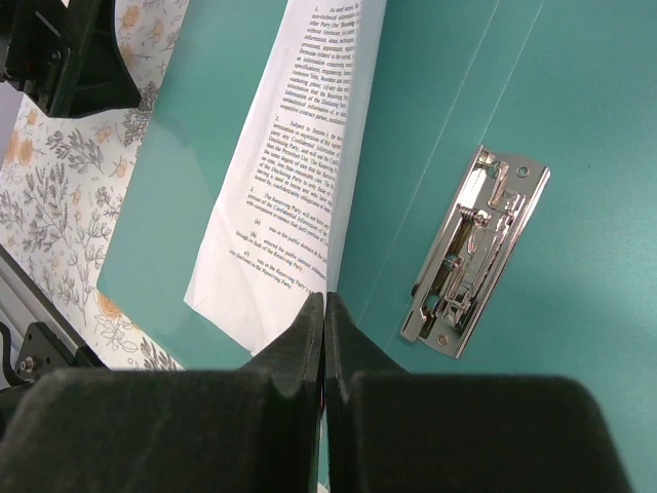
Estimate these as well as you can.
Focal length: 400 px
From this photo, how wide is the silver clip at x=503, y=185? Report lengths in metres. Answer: Around 0.034 metres
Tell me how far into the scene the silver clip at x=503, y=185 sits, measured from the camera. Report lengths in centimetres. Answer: Around 18.9 centimetres
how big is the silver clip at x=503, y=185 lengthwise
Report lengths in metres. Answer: Around 0.100 metres
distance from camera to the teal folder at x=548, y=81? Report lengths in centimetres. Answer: Around 18.3 centimetres
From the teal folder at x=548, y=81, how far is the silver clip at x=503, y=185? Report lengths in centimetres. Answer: Around 5.1 centimetres
